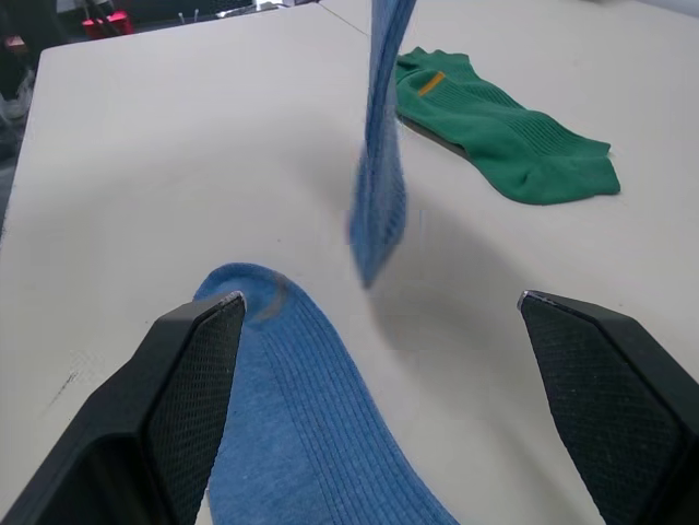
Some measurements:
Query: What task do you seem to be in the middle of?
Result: It looks like socks are being picked up and sorted or paired on a table.
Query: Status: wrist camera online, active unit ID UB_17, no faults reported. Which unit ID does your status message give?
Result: The active unit ID is UB_17.
Query: Is the dark green socks at (496, 127) nearer to the point the photo was taken from than the spot at (274, 273)?
Result: No.
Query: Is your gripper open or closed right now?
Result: My gripper is open.
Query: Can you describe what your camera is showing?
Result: I see a white tabletop with blue and green socks on it, another piece of blue fabric hanging down above the table, and two dark gripper fingers at the lower edges of the view.
Query: What distance is the spot at (447, 348) from the camera at?
Result: Approximately 0.205 metres.
